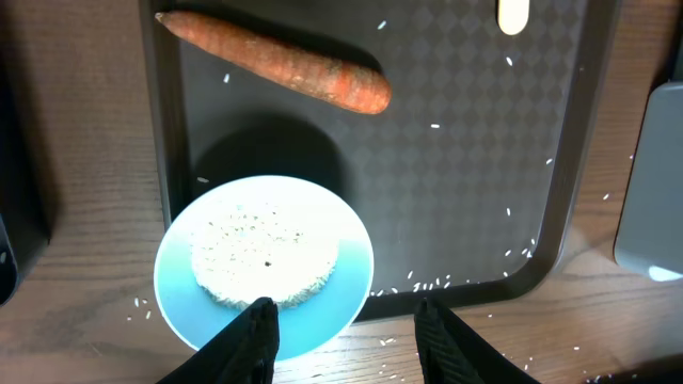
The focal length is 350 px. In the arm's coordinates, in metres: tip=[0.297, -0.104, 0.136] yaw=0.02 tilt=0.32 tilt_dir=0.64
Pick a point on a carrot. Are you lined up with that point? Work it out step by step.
Carrot: pixel (331, 79)
Where the gripper would land: (289, 197)
Error right in the image ~ 0.024 m
Error up in the image ~ 0.068 m
Image right, in the arm's axes = (cos(yaw), sin(yaw)) = (cos(0.02), sin(0.02)) = (1.000, 0.020)
Image up, in the arm's axes = (-sin(yaw), cos(yaw)) = (-0.020, 1.000)
Move = error right * image right + error up * image up = 0.024 * (1.000, 0.020) + 0.068 * (-0.020, 1.000) = (0.023, 0.068) m
Goal = tip + move = (0.297, -0.104) + (0.023, 0.068) = (0.320, -0.036) m
Length of the move = sqrt(0.023**2 + 0.068**2) = 0.072 m
Lined up (within 0.02 m)? 0.072 >= 0.02, so no
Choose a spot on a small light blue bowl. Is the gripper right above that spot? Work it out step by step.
Small light blue bowl: pixel (314, 321)
Where the gripper would land: (289, 197)
Error right in the image ~ 0.013 m
Error up in the image ~ -0.085 m
Image right, in the arm's axes = (cos(yaw), sin(yaw)) = (cos(0.02), sin(0.02)) = (1.000, 0.020)
Image up, in the arm's axes = (-sin(yaw), cos(yaw)) = (-0.020, 1.000)
Move = error right * image right + error up * image up = 0.013 * (1.000, 0.020) + (-0.085) * (-0.020, 1.000) = (0.015, -0.085) m
Goal = tip + move = (0.297, -0.104) + (0.015, -0.085) = (0.312, -0.189) m
Length of the move = sqrt(0.015**2 + (-0.085)**2) = 0.086 m
Lined up (within 0.02 m)? 0.086 >= 0.02, so no
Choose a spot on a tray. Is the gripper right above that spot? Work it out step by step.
Tray: pixel (432, 180)
Where the gripper would land: (289, 197)
Error right in the image ~ 0.106 m
Error up in the image ~ 0.000 m
Image right, in the arm's axes = (cos(yaw), sin(yaw)) = (cos(0.02), sin(0.02)) = (1.000, 0.020)
Image up, in the arm's axes = (-sin(yaw), cos(yaw)) = (-0.020, 1.000)
Move = error right * image right + error up * image up = 0.106 * (1.000, 0.020) + 0.000 * (-0.020, 1.000) = (0.106, 0.002) m
Goal = tip + move = (0.297, -0.104) + (0.106, 0.002) = (0.403, -0.102) m
Length of the move = sqrt(0.106**2 + 0.002**2) = 0.106 m
Lined up (within 0.02 m)? 0.106 >= 0.02, so no
